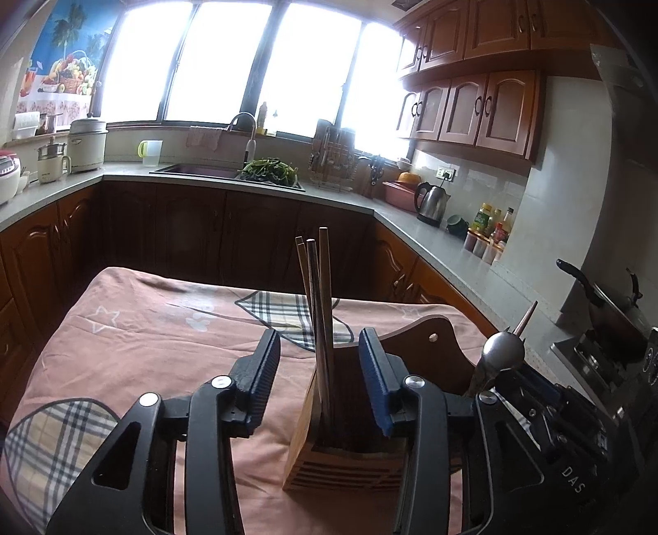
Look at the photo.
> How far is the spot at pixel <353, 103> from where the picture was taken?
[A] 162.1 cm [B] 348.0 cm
A
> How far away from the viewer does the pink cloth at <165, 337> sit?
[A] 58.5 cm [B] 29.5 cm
B
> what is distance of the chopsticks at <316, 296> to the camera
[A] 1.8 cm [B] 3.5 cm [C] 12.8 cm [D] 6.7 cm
C
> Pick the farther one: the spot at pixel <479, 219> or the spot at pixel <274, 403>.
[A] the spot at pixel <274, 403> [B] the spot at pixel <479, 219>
B
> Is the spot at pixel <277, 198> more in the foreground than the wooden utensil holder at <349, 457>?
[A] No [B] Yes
A
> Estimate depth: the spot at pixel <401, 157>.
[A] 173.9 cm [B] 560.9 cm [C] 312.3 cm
A
